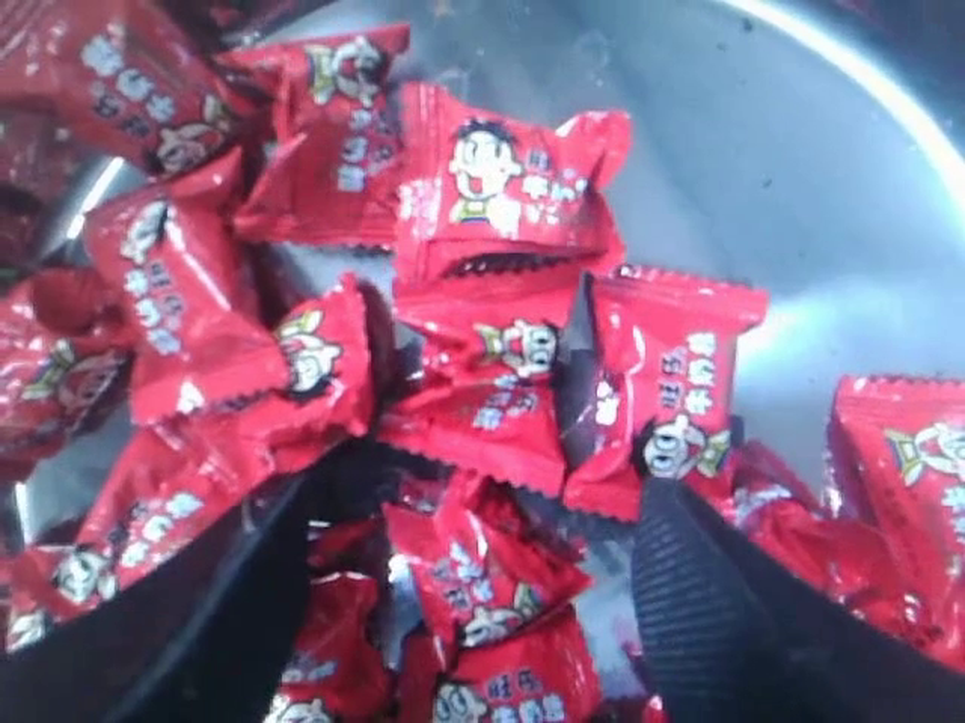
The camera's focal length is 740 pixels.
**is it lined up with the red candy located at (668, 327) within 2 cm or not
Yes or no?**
No

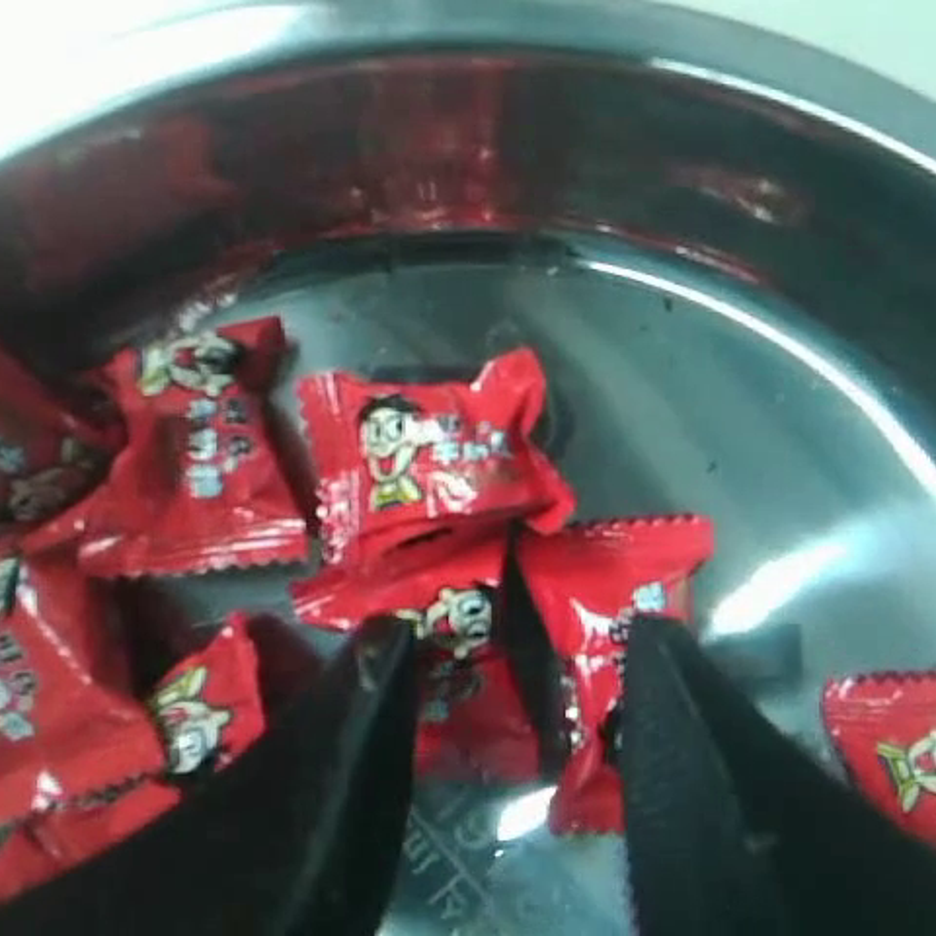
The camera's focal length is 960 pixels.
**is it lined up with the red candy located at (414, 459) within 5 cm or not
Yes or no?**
Yes

